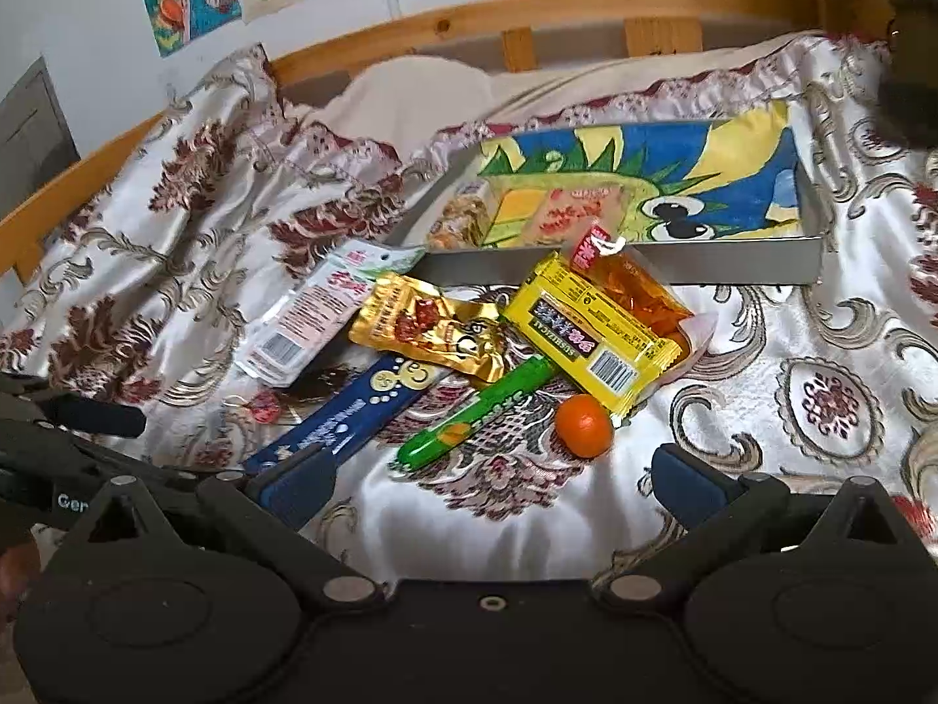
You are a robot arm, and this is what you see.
**Question:** If this photo were flipped vertically, top to bottom, would the yellow packet near x=569, y=319 be on the right or left side of the white packet near x=292, y=331?
**Answer:** right

**Question:** Which image half, right or left, should the arm drop a lid in so it shares a side with the white packet near x=292, y=331?
**Answer:** left

